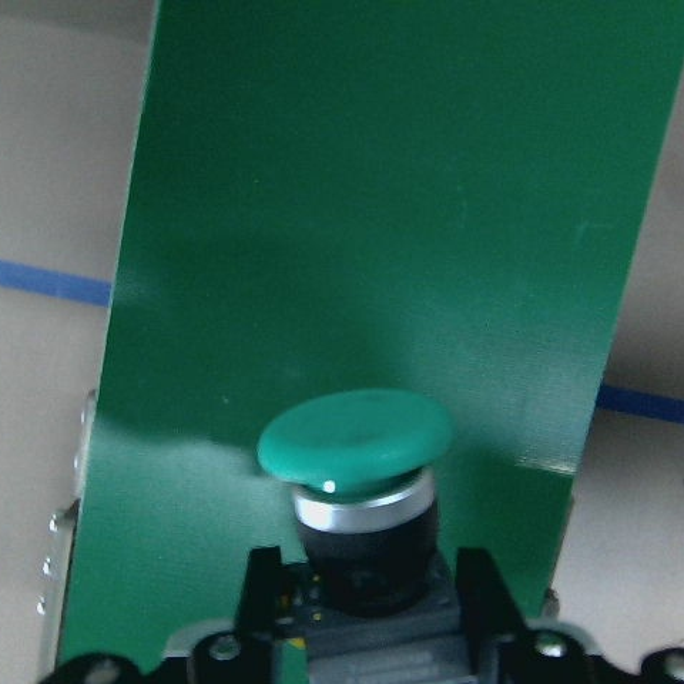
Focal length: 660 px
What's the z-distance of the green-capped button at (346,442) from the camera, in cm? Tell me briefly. The depth of the green-capped button at (346,442) is 14 centimeters.
